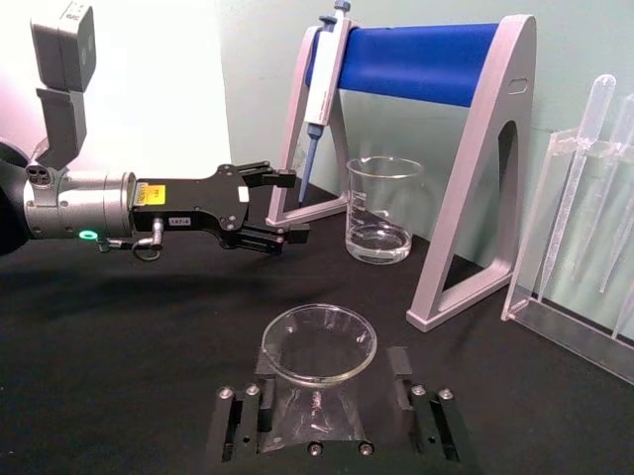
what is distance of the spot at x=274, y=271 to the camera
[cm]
approximately 47.0cm
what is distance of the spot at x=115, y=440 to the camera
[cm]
approximately 26.9cm
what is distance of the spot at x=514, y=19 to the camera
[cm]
approximately 30.0cm
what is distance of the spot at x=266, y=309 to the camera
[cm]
approximately 40.3cm
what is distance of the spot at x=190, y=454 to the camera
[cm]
approximately 26.1cm
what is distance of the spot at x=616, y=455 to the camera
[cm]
approximately 26.2cm
